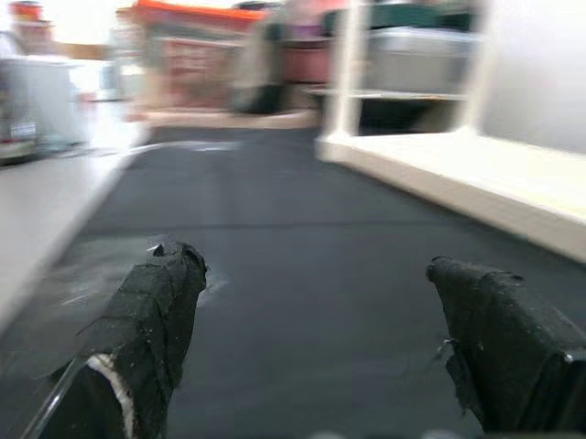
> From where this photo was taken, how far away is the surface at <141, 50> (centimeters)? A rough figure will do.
Approx. 86 cm
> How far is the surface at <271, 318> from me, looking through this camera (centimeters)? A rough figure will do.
Approx. 22 cm
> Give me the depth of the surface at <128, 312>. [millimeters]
Approx. 67 mm
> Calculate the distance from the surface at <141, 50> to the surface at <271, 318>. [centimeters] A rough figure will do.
Approx. 86 cm
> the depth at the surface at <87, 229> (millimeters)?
Approx. 312 mm
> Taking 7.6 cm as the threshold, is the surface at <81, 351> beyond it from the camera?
Nope
